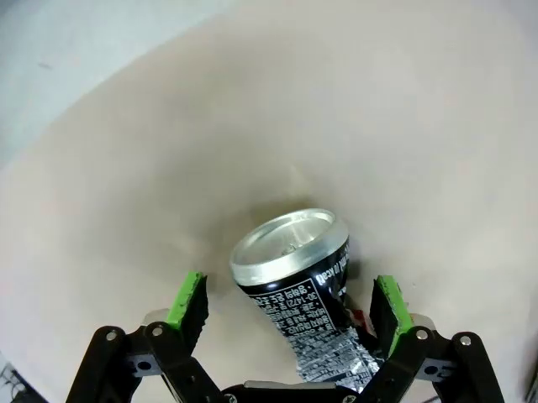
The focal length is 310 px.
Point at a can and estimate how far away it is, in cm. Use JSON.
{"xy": [288, 264], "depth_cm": 11.4}
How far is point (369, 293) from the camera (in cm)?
16.2
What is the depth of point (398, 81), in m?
0.126
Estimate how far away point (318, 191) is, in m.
0.142
